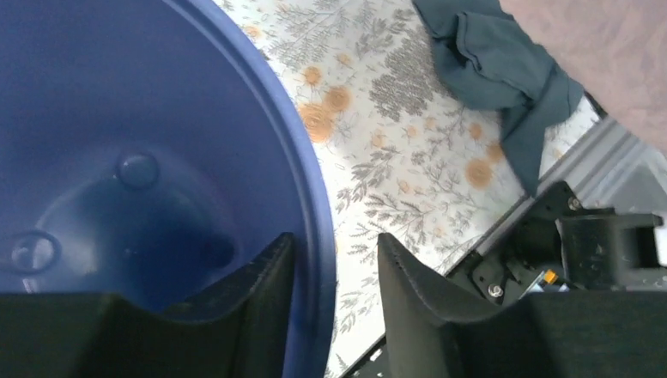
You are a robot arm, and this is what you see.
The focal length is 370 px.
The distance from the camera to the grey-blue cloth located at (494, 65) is 0.43 metres.
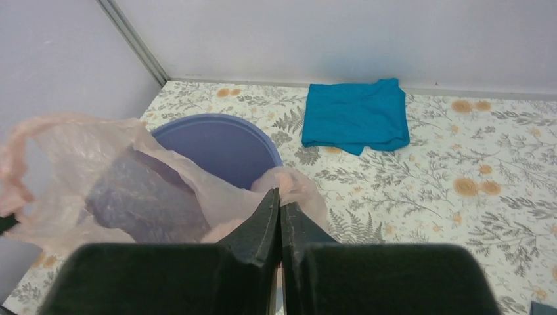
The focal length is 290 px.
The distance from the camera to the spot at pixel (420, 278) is 0.03 metres.
